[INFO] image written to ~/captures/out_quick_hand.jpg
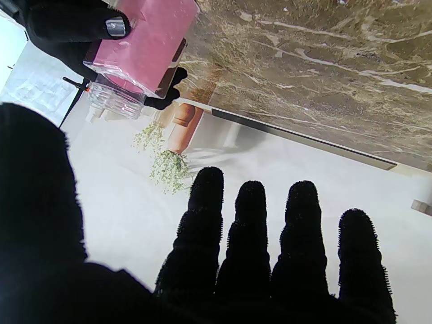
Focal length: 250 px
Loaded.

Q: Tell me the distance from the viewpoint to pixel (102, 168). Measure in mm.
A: 922
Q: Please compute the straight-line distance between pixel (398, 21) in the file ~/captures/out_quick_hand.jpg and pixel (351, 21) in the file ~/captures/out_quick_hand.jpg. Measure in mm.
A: 32
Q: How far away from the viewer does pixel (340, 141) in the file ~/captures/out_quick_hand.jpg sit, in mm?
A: 441
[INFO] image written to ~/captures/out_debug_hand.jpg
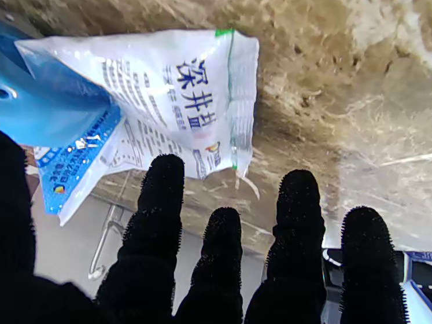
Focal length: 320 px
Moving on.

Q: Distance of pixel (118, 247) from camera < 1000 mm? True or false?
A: true
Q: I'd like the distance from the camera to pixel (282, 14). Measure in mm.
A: 112
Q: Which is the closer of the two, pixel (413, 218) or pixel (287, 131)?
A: pixel (287, 131)
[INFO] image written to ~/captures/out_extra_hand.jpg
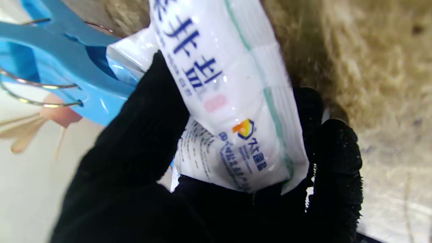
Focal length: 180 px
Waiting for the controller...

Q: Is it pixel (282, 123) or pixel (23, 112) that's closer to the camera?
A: pixel (282, 123)
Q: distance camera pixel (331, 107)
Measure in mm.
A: 91
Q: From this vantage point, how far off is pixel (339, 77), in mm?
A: 76
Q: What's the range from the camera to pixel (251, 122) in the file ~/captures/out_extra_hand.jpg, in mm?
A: 68
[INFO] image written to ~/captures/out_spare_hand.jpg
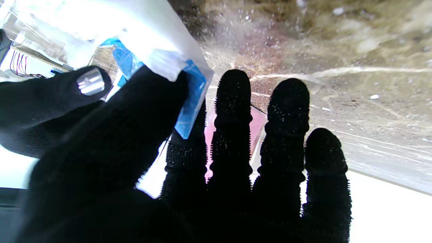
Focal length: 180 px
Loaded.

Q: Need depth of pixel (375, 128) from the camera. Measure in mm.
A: 145
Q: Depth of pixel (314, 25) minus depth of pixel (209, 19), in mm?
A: -21
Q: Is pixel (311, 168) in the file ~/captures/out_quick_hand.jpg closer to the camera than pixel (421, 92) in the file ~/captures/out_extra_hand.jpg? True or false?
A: false
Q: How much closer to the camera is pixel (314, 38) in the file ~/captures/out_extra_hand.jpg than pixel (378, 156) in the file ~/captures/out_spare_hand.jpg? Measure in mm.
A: 159
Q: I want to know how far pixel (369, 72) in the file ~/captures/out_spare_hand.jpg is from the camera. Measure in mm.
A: 86
